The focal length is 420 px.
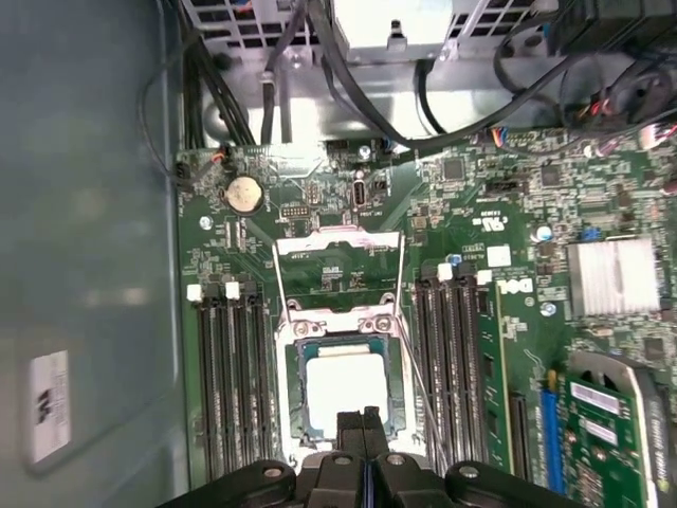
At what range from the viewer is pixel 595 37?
19.1 cm

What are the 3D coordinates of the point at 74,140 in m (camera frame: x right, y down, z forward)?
(-0.093, -0.042, 0.148)

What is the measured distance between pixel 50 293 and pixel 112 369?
0.048 metres

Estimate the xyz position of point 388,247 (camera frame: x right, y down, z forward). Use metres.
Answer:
(0.030, -0.007, 0.243)

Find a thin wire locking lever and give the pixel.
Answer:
(423,387)

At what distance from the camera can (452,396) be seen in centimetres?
23.6

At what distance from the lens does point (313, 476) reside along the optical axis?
0.339 ft

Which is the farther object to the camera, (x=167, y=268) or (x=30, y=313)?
(x=167, y=268)

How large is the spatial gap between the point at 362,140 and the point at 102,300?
16.2 cm

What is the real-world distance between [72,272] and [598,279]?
257mm

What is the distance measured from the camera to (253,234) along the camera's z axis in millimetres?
243

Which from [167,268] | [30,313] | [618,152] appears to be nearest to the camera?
[30,313]

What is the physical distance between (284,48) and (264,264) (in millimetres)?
130

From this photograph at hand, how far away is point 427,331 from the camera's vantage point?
0.238 m

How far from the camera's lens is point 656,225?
0.248 m

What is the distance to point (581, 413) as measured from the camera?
0.205 meters

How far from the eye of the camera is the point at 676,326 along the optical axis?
244 mm

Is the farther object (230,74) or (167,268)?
(230,74)

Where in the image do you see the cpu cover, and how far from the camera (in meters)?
[362, 239], 0.243 meters
